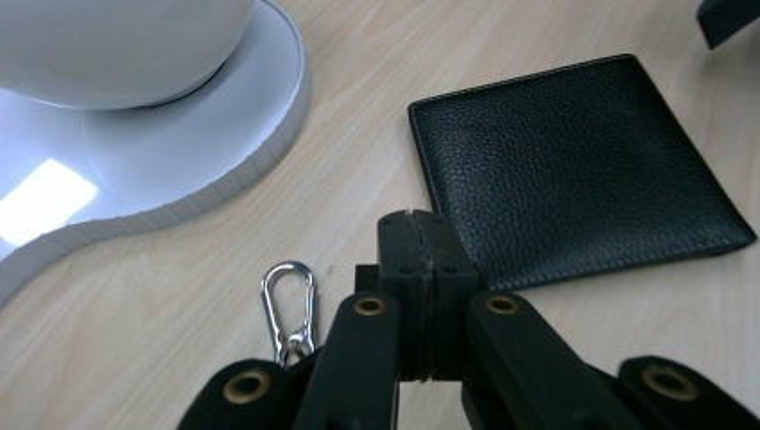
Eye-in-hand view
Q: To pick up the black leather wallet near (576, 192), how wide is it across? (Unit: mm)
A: Approximately 111 mm
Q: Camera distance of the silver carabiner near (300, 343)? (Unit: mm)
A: Approximately 146 mm
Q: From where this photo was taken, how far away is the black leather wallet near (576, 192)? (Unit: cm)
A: Approximately 15.6 cm
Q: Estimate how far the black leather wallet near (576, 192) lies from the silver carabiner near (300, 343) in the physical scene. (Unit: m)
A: Approximately 0.123 m
